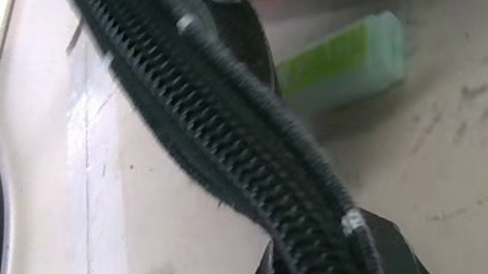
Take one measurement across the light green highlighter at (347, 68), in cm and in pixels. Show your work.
Actual size ≈ 2.1 cm
Edge pixels: (329, 35), (362, 97)
Size in pixels = √((362 - 329)² + (97 - 35)²) = 70 px
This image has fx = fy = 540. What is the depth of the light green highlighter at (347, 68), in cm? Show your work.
Depth = focal length · actual size / size in pixels = 540 · 2.1 / 70 = 16.2 cm
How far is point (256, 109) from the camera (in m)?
0.065
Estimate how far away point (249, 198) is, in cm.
6.3
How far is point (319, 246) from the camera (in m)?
0.061
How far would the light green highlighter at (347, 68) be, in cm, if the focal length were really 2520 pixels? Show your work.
Depth = focal length · actual size / size in pixels = 2520 · 2.1 / 70 = 75.6 cm
